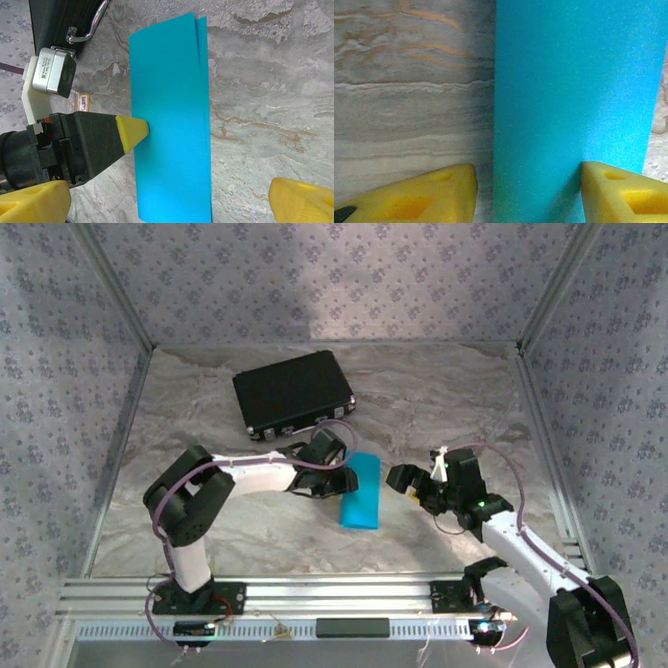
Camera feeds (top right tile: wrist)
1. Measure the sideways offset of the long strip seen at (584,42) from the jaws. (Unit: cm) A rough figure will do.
Estimate: 2 cm to the right.
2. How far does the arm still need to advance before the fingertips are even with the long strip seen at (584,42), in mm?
Still 14 mm.
